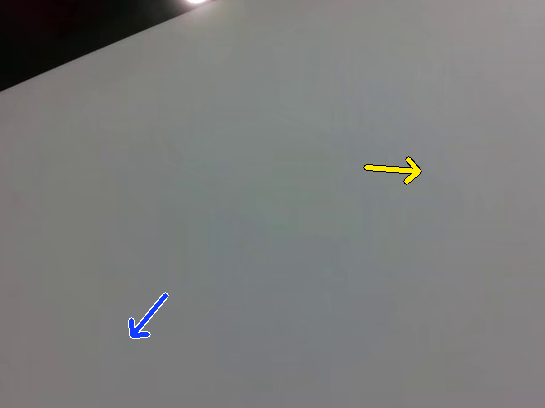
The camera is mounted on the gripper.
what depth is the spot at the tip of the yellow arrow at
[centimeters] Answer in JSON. {"result_cm": 42.1}
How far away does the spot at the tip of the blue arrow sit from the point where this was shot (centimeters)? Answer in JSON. {"result_cm": 41.7}
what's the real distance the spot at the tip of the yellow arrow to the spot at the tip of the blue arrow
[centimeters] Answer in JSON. {"result_cm": 25.2}
